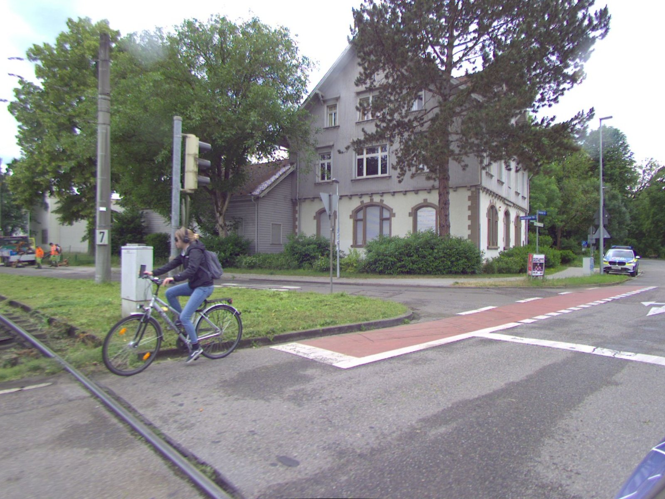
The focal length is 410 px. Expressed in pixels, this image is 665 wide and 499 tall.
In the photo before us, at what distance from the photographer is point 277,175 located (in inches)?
1115

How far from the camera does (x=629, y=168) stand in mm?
61600

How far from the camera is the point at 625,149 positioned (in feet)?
205

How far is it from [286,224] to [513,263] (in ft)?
49.5

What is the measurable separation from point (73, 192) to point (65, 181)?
796 cm

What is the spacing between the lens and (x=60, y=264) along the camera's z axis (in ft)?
103

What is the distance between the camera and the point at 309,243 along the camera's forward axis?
2378cm

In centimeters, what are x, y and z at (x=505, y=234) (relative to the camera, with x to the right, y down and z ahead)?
(1192, -98, 2839)

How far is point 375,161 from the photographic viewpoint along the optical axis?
32.0 metres

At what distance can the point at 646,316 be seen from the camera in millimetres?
8979

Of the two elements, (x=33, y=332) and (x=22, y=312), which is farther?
(x=22, y=312)

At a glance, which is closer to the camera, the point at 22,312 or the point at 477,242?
the point at 22,312

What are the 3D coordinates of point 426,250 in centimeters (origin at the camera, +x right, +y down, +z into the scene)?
(455, 3, 1997)

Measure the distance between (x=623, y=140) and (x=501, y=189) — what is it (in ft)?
163

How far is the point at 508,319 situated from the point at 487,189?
16.9 metres

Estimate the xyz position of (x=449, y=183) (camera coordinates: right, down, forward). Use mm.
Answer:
(5955, -3203, 20852)

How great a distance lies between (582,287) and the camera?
16157 mm

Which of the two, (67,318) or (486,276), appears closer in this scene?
(67,318)

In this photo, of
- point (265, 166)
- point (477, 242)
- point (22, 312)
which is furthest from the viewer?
point (265, 166)

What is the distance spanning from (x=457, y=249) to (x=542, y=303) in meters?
8.84

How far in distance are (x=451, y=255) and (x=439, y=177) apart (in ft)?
12.9

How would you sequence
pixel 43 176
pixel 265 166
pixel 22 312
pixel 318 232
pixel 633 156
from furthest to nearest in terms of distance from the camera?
pixel 633 156 > pixel 43 176 > pixel 265 166 > pixel 318 232 > pixel 22 312

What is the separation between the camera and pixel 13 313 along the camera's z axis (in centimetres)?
1040
